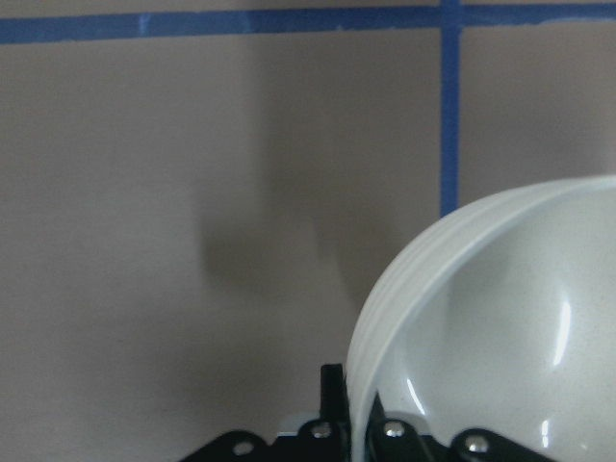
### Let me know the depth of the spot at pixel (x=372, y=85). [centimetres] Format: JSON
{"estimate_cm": 23.5}

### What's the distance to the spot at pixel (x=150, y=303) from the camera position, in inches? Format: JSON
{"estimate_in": 9.0}

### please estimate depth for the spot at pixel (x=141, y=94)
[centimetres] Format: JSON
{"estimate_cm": 21.1}

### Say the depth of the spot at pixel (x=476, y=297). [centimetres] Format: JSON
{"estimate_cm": 20.4}

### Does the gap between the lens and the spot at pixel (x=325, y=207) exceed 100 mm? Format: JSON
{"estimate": true}

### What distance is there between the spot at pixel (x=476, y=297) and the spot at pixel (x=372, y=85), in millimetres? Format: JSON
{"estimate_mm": 120}

